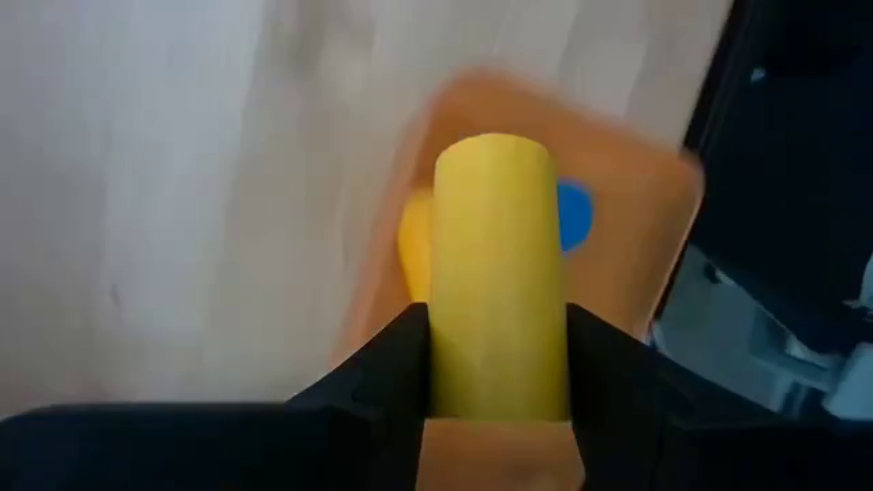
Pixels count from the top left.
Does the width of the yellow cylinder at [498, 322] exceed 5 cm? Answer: no
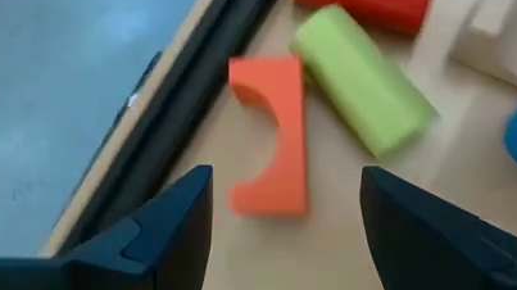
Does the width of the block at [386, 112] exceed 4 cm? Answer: no
